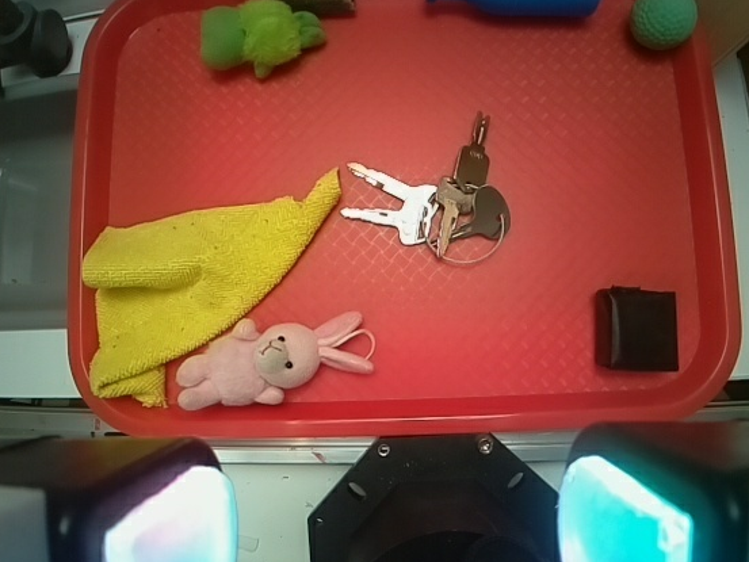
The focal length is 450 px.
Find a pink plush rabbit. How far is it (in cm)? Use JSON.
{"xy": [270, 364], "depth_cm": 28.6}
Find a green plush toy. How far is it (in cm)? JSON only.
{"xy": [258, 33], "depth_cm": 30.2}
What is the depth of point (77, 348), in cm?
30.2
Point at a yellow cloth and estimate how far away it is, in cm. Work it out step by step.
Position in the image: (193, 285)
Edge pixels: (152, 222), (248, 311)
Span in the image = sqrt((248 - 152)**2 + (311 - 222)**2) = 131 px
True span ~ 9.4 cm
Distance = focal length * true span / span in the image = 450 * 9.4 / 131 = 32.3 cm
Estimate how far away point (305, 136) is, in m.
0.319
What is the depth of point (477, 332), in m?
0.305
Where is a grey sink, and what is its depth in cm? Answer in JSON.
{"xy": [18, 217], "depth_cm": 33.7}
